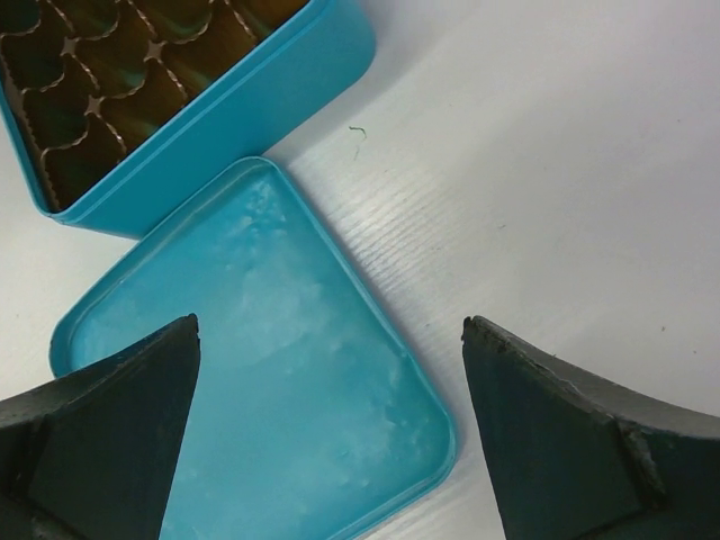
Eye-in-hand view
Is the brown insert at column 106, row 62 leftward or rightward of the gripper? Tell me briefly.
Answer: Left.
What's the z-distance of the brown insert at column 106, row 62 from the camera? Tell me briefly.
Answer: Depth: 10.2 inches.
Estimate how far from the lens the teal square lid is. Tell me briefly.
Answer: That's 9.1 inches.
